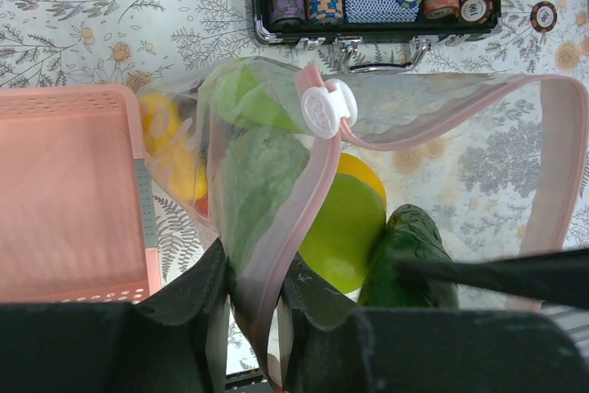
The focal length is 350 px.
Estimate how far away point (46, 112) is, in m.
0.345
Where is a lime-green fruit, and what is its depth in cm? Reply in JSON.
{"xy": [343, 237], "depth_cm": 19.5}
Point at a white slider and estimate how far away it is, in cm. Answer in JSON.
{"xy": [328, 106], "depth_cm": 10.6}
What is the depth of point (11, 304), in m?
0.034
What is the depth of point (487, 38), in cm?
45.9
